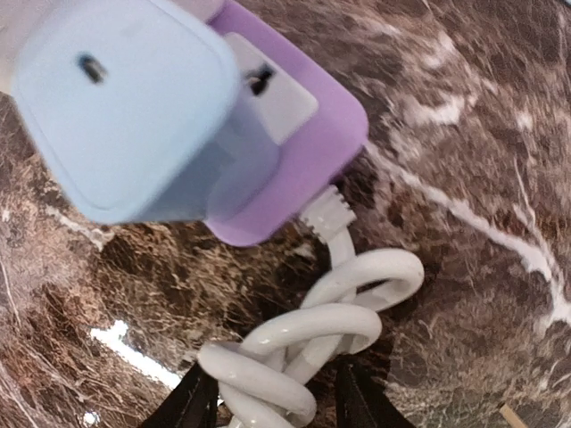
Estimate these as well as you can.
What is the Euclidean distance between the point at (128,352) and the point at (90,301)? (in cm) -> I'd say 2.8 centimetres.
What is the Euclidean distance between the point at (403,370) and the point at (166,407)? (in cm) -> I'd say 8.3 centimetres.
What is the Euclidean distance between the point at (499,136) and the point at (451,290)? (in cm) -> I'd say 6.0 centimetres.
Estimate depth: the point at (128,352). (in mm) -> The depth is 113 millimetres.
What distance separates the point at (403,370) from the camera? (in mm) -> Maybe 97 millimetres.
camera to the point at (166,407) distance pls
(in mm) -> Looks like 61 millimetres.
